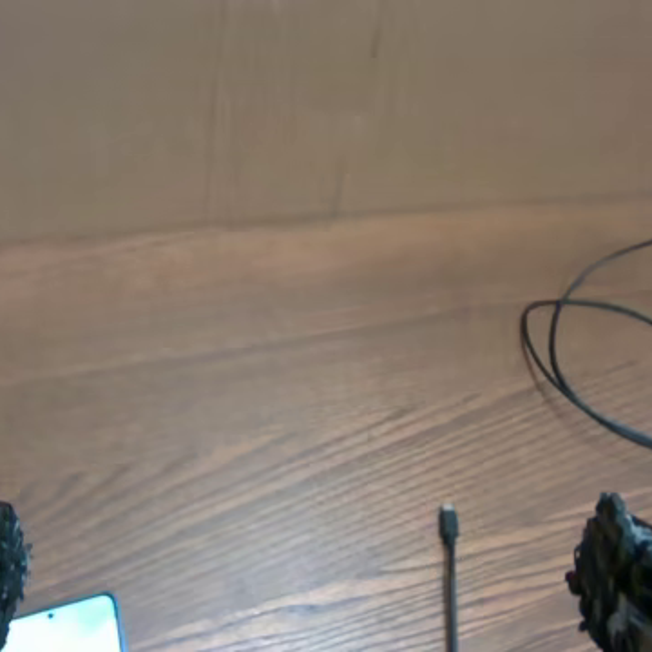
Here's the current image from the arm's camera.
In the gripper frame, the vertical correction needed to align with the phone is 9.4 inches down.
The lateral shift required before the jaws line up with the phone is 5.7 inches left.
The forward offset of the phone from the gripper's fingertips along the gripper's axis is 6.5 inches.
